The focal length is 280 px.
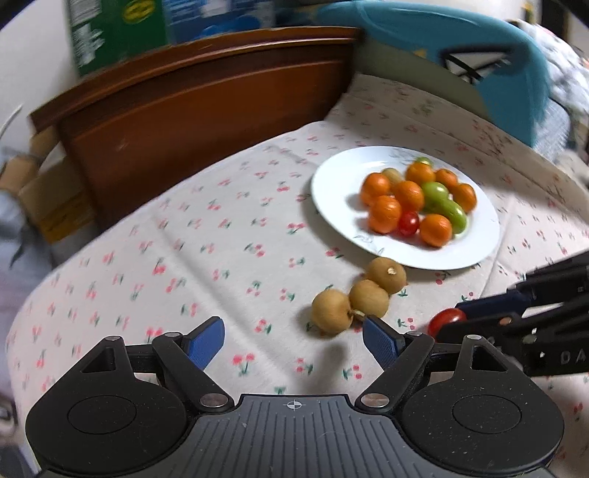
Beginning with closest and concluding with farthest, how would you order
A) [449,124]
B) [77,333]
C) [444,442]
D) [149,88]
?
[444,442] < [77,333] < [149,88] < [449,124]

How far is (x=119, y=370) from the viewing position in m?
0.06

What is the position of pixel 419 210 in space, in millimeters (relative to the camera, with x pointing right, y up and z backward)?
(118, 41, -240)

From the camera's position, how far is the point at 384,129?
374mm

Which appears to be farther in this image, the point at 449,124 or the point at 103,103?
the point at 449,124

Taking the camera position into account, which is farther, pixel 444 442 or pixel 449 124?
pixel 449 124

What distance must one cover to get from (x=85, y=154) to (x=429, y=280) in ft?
1.28

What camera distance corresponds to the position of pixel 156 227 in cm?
25.7

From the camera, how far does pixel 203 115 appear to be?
0.31m

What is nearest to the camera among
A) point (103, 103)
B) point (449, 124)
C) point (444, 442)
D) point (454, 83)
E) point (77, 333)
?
point (444, 442)

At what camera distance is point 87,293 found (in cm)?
20.4

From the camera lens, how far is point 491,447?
0.04 m

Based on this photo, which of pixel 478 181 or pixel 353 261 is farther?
pixel 478 181

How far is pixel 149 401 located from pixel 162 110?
0.33 m

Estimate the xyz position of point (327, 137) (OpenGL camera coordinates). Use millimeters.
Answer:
(49, 173, -380)

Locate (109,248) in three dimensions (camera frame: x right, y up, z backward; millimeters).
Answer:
(-194, 6, -240)

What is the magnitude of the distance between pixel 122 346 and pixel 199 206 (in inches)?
8.56

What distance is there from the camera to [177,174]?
1.130 ft

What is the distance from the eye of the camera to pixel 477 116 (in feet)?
0.89

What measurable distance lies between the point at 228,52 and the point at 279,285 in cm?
28.1

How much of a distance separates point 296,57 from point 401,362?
40.8 centimetres

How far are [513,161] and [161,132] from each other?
462 mm

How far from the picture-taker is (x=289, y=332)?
0.18m
